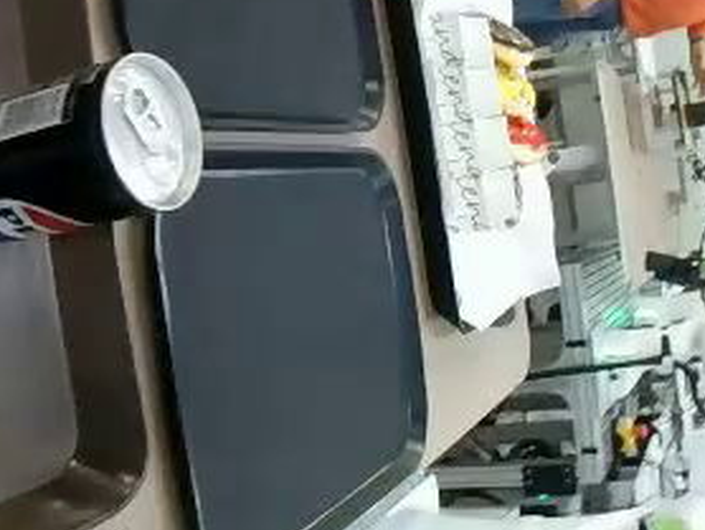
Question: Is the camera more than 20 cm away from the cans @ (x=51, y=153)? Reply YES or NO.
Answer: YES

Question: Is the camera more than 450 cm away from the surface at (x=653, y=204)? Reply YES or NO.
Answer: NO

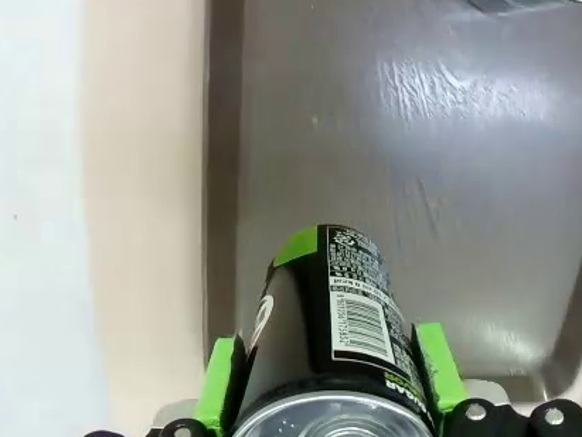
Question: Is the camera more than 13 cm away from the brown tray @ (x=402, y=142)? Reply YES or NO.
Answer: YES

Question: Is the camera more than 4.8 cm away from the surface at (x=564, y=413)? Reply YES or NO.
Answer: YES

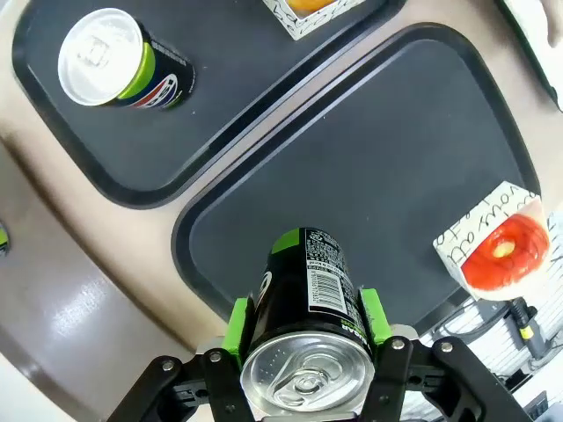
Question: Is the camera more than 33 cm away from the black rounded-square plastic tray @ (x=396, y=158)? Reply YES or NO.
Answer: NO

Question: Is the camera more than 20 cm away from the surface at (x=356, y=396)? Reply YES or NO.
Answer: NO

